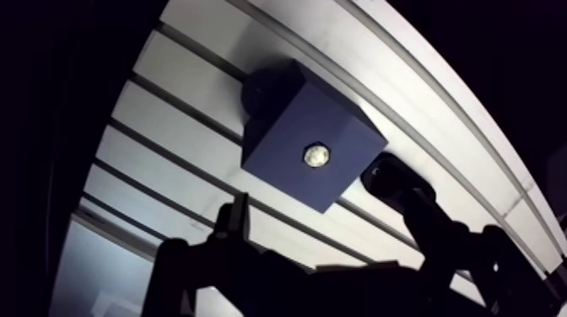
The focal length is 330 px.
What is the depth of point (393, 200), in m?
0.291
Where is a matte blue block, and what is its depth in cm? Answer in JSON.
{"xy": [304, 115], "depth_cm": 20.4}
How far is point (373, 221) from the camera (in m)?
0.351
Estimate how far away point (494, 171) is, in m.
0.320
